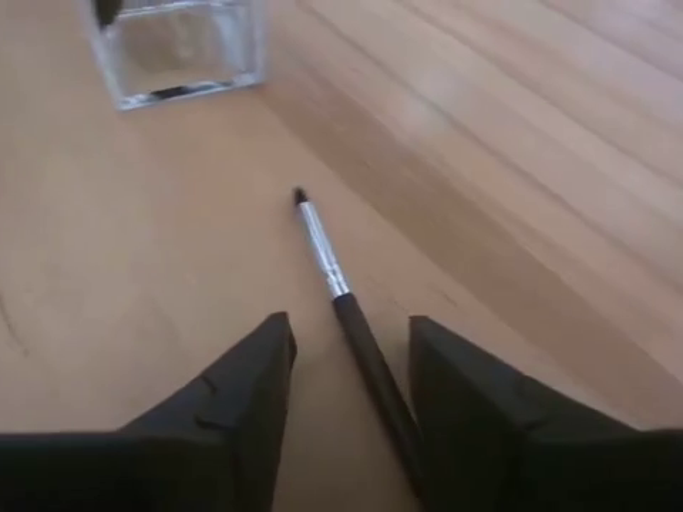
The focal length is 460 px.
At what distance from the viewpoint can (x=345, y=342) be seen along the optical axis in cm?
11.1

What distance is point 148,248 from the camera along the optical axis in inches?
4.86

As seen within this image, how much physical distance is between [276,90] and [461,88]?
61 millimetres

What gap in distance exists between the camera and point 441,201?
13.4cm

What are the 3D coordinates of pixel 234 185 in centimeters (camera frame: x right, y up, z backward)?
(-3.2, 2.1, -13.5)

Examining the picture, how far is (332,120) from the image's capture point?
0.149 m

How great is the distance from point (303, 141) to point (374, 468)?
95mm

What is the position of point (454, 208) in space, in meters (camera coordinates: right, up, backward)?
(0.031, 0.013, -0.132)

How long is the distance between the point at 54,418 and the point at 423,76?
14.6 centimetres

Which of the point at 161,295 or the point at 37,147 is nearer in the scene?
the point at 161,295

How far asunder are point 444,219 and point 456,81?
0.055 m

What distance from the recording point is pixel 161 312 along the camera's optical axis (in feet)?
0.373

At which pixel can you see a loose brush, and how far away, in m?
(339, 290), 0.116 m

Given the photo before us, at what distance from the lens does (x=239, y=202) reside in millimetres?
132

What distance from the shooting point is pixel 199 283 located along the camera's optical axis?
0.388 feet

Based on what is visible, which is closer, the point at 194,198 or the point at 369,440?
the point at 369,440

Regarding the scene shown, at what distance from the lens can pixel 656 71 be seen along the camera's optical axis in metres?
0.160

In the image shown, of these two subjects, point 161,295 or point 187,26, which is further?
point 187,26
